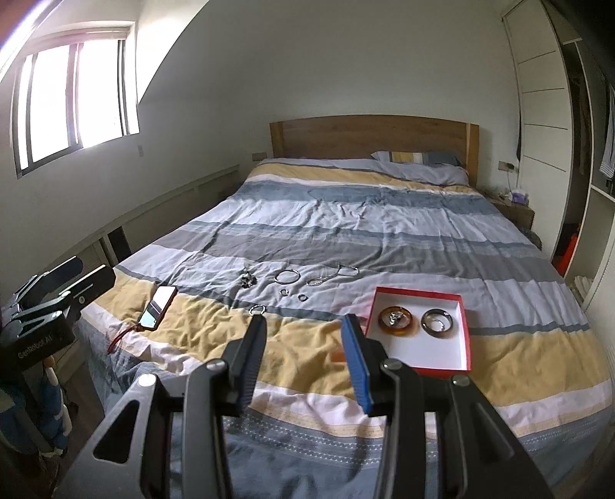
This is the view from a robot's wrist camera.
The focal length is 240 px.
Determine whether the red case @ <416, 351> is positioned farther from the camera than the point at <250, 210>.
Nope.
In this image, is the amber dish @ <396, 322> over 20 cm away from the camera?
Yep.
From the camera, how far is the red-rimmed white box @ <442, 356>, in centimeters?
36.7
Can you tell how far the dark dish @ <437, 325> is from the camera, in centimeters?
43.3
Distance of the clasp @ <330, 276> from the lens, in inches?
24.7
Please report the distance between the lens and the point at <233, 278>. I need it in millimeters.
650
